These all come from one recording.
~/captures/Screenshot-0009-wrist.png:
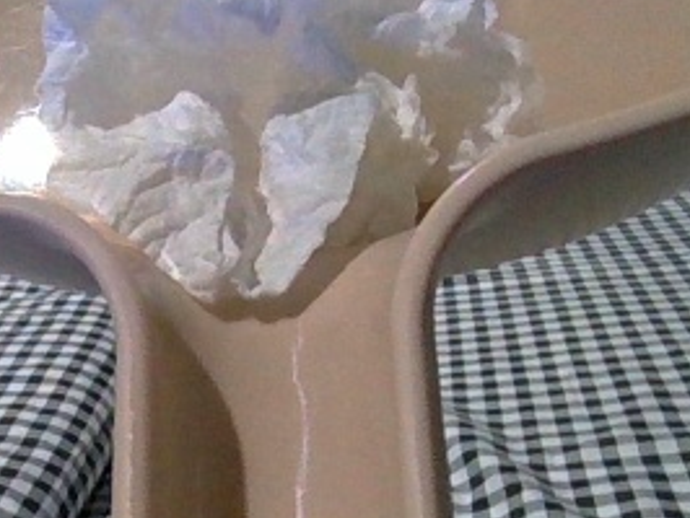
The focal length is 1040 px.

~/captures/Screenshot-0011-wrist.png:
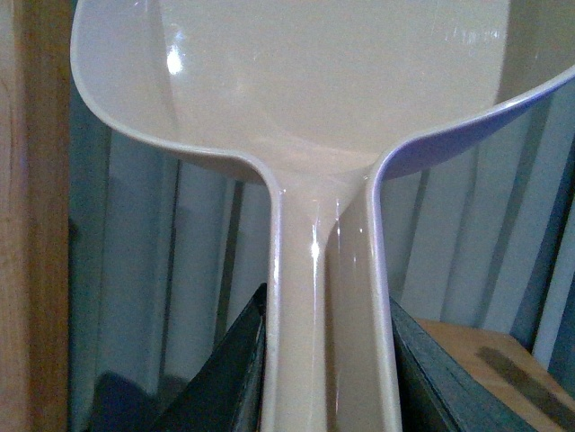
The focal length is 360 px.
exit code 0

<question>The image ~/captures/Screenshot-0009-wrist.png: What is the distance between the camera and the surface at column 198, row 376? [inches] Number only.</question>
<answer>4.0</answer>
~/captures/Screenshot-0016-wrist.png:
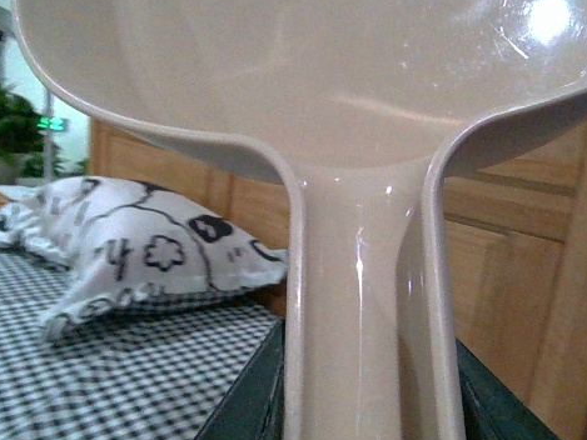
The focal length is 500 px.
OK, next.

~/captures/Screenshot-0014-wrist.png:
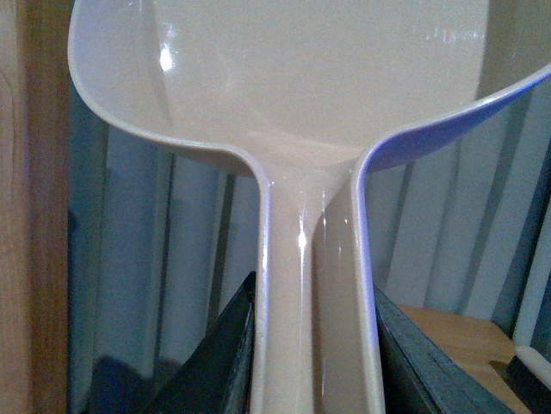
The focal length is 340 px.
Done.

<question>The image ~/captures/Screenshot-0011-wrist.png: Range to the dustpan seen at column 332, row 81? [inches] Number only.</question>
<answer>7.0</answer>
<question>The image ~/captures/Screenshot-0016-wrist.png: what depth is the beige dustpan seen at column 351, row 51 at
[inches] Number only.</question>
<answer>6.9</answer>
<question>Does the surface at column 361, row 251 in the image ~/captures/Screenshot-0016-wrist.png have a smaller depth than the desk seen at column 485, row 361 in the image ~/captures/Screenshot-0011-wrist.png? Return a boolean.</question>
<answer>true</answer>
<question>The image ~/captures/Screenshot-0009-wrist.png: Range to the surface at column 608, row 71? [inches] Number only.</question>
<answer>6.8</answer>
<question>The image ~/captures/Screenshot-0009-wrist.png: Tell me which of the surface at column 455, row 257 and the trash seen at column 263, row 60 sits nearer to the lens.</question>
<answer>surface at column 455, row 257</answer>
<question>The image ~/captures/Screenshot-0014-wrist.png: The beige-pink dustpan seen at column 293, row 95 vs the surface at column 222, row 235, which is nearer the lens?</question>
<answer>beige-pink dustpan seen at column 293, row 95</answer>
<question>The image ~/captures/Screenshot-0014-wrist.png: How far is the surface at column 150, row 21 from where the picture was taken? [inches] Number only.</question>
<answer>7.8</answer>
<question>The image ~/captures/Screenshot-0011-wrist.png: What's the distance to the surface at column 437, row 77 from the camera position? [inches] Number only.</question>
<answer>6.6</answer>
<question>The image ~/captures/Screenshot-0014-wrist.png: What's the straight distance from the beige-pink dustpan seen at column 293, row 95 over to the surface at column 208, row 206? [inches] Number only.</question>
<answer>23.1</answer>
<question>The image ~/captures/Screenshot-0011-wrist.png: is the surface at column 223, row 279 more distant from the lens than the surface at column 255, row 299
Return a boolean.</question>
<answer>true</answer>
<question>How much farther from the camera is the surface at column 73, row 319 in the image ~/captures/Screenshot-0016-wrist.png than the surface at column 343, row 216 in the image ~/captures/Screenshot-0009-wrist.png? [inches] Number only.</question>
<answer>22.8</answer>
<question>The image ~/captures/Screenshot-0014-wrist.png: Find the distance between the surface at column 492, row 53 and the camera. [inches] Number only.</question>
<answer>6.3</answer>
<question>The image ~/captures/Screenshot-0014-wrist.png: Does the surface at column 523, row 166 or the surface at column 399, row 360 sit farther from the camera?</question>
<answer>surface at column 523, row 166</answer>
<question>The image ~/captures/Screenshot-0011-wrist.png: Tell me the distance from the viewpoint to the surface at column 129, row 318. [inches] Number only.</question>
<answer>31.0</answer>
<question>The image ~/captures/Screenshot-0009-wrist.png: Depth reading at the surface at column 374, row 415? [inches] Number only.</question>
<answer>3.8</answer>
